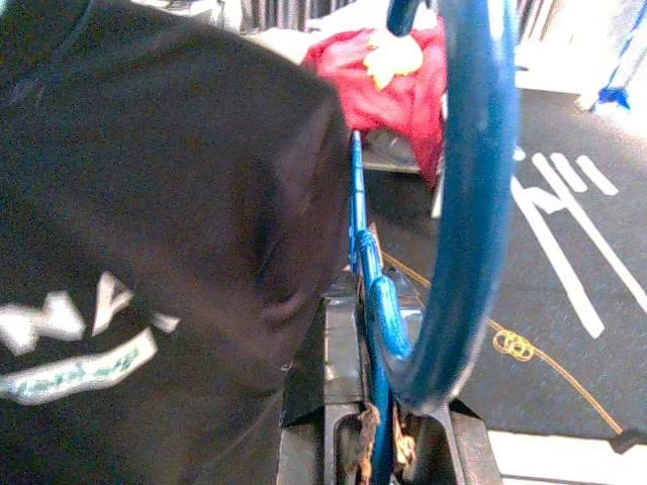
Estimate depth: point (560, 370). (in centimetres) The camera is 101 cm from point (560, 370).
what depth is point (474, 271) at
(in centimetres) Roughly 7 cm.
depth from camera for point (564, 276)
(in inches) Close to 50 in.
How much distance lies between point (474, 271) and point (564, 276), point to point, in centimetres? I'd say 141 cm.
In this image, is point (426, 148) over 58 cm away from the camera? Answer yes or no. yes
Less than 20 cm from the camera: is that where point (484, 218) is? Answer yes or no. yes
